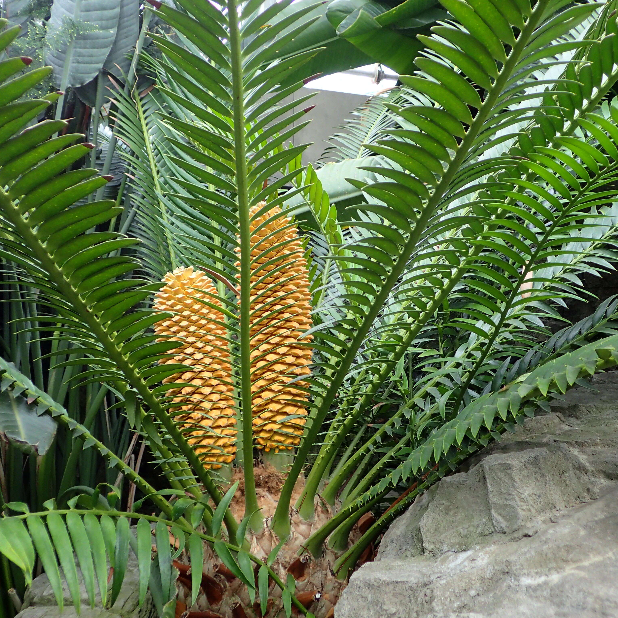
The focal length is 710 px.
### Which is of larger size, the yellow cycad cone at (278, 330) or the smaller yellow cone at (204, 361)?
the yellow cycad cone

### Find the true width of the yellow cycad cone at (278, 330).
0.11 m

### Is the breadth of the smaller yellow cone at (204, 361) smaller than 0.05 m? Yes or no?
no

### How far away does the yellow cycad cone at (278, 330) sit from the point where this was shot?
1.26 m

